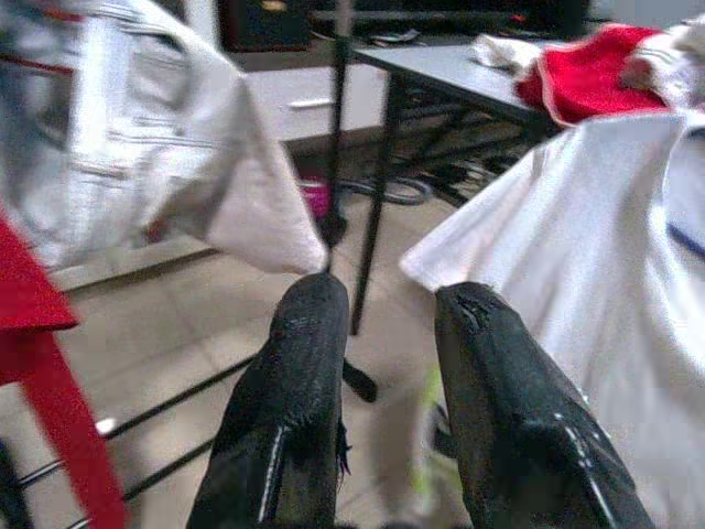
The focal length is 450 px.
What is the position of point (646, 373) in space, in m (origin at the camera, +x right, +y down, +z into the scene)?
(0.204, 0.076, 0.310)

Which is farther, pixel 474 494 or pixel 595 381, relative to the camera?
pixel 595 381

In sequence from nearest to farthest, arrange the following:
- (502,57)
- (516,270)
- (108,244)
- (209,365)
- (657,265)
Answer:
(657,265), (516,270), (108,244), (502,57), (209,365)

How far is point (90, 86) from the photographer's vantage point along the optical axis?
0.46 m

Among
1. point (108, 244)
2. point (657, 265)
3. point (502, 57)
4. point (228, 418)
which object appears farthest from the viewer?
point (502, 57)

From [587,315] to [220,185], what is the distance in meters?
0.48

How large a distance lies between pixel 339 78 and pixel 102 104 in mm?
410

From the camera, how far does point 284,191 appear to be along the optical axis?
607 millimetres

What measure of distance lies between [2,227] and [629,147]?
1.640ft

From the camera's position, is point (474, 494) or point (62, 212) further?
point (62, 212)

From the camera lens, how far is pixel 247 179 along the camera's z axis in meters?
0.61

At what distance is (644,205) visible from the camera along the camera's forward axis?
0.33 m

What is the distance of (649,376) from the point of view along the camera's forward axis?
1.011 ft

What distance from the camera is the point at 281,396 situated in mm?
62

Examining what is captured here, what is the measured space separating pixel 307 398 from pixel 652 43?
0.65 meters

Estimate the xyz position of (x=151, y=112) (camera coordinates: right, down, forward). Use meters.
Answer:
(-0.227, -0.169, 0.495)

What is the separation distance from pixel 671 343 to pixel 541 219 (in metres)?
0.14

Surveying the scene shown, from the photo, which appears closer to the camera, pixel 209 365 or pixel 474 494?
pixel 474 494

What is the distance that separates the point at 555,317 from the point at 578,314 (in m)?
0.02

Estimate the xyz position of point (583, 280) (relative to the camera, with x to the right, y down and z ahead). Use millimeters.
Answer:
(183, 13, 356)

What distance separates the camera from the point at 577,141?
377mm

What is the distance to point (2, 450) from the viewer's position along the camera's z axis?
2.667ft

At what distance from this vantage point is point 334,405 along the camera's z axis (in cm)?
6.6
